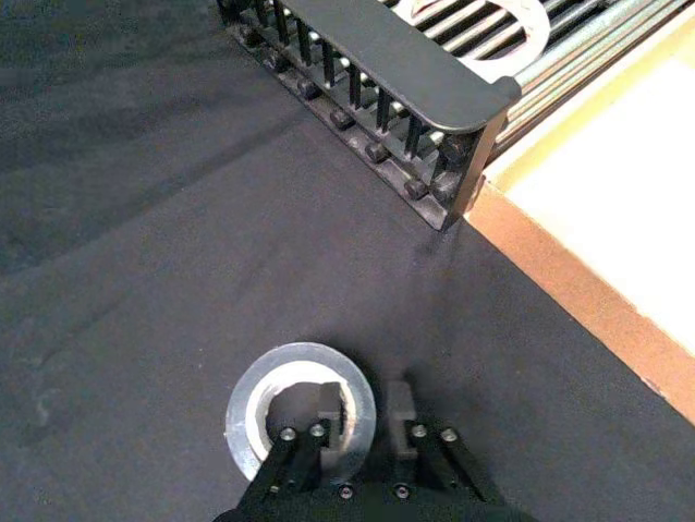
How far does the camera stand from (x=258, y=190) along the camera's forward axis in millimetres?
244

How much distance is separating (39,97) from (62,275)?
13.9cm

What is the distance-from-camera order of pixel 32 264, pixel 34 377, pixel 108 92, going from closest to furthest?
pixel 34 377
pixel 32 264
pixel 108 92

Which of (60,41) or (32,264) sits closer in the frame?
(32,264)

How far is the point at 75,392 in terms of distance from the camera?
0.650ft

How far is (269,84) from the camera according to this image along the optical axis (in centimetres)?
28.1

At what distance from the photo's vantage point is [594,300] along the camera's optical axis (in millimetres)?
189

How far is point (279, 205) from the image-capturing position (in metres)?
0.239

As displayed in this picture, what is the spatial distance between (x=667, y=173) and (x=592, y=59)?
8.8cm

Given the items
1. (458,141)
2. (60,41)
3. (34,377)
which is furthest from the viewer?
(60,41)

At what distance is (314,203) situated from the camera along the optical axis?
239 mm

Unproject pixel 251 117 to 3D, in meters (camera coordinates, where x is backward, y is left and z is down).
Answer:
(-0.269, 0.060, -0.090)

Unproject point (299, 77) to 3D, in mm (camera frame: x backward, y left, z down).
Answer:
(-271, 31, -115)

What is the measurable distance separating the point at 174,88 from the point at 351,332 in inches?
7.95

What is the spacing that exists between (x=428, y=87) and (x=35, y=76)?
0.929 ft

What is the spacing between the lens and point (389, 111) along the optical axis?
0.727 feet

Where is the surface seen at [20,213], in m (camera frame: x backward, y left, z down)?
(-0.243, 0.186, -0.027)

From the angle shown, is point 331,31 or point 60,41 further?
point 60,41

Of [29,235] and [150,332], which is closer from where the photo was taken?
[150,332]

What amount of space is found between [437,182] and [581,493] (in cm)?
14.8

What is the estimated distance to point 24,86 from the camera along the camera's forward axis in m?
0.287

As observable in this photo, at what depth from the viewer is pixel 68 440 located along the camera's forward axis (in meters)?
0.189

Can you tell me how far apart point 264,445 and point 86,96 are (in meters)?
0.252
